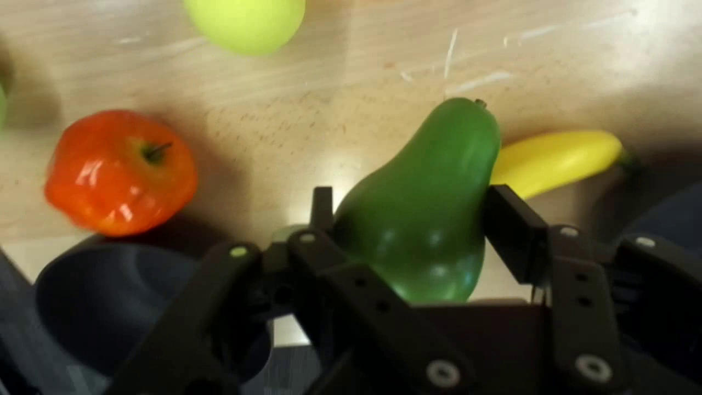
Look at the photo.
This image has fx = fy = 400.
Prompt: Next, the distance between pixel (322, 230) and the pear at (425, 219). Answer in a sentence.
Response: The distance is about 1.5 in.

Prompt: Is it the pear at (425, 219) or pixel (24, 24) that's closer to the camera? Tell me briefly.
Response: The pear at (425, 219), I think.

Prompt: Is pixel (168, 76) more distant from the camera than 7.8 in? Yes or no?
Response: Yes

